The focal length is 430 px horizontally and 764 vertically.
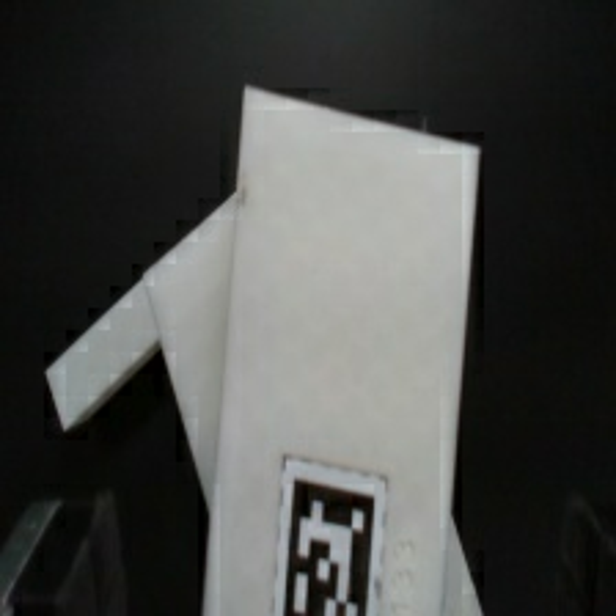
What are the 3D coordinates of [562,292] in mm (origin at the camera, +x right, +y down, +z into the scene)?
(155, -4, 271)

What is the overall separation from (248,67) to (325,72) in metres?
0.048

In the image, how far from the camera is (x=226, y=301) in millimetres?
132

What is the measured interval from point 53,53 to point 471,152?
10.11 inches

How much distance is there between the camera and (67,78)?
262 mm

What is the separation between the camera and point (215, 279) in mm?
132

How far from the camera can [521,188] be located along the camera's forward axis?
10.66 inches

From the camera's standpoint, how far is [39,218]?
0.260m

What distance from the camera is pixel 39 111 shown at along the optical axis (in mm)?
260

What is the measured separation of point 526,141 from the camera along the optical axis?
27.1 centimetres

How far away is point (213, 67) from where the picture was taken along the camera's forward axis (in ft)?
0.876

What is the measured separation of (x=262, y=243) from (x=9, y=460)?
9.18 inches

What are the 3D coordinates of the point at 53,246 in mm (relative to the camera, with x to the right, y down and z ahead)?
(-154, -19, 260)

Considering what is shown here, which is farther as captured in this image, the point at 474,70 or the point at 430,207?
the point at 474,70

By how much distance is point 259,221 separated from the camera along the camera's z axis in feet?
0.340

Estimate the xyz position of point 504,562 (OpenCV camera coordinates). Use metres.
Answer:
(0.120, 0.091, 0.272)

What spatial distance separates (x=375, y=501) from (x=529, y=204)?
0.699ft

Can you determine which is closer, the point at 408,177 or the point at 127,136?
the point at 408,177

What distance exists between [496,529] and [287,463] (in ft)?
0.701

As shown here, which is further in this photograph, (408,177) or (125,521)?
(125,521)

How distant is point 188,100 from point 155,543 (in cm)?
15.2
